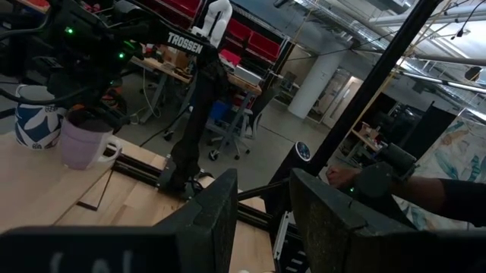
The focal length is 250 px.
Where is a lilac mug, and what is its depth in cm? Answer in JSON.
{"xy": [86, 135], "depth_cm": 45.4}
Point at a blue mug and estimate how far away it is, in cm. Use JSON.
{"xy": [39, 118], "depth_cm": 45.4}
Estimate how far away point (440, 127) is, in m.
2.444
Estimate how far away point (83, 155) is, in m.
0.477
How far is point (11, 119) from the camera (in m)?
1.947
